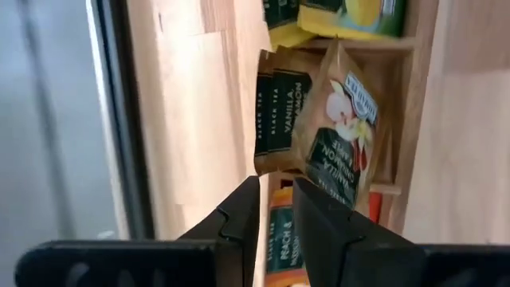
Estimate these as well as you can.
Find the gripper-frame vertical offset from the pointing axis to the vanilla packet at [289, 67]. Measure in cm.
up by 4.8
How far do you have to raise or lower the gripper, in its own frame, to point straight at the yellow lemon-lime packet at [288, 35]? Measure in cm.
up by 6.3
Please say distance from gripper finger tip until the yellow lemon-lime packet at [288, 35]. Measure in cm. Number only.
7.9
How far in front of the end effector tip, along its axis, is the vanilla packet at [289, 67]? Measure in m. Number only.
0.046
